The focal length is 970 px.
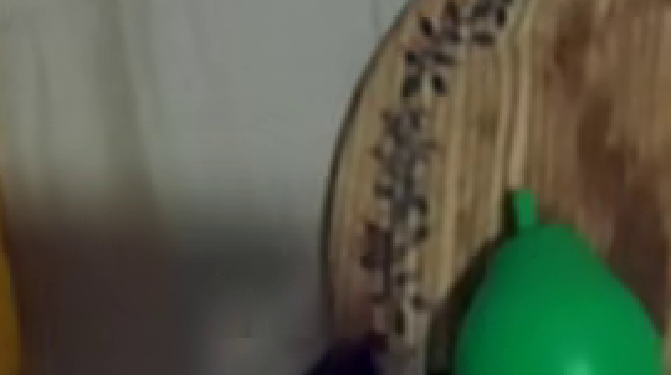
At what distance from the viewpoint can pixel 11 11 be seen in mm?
399

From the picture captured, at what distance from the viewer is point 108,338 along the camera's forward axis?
1.238 feet

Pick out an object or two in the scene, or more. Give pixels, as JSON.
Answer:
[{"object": "pear", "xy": [555, 331]}]

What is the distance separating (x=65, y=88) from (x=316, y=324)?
0.142m

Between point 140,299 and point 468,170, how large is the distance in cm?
14.1

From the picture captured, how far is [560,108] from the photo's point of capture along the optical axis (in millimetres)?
376

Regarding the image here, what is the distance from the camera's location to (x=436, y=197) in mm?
374

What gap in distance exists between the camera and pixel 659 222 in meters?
0.363

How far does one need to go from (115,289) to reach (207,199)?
0.172ft

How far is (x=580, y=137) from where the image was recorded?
0.373 metres

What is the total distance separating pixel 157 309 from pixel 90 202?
5.1 centimetres

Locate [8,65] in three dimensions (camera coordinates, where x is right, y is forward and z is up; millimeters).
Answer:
(-142, 395, 49)

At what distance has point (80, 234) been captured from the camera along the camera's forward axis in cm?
38.3

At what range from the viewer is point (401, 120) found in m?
0.379

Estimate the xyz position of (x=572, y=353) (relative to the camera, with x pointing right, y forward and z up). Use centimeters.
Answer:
(7.3, 29.1, -5.3)
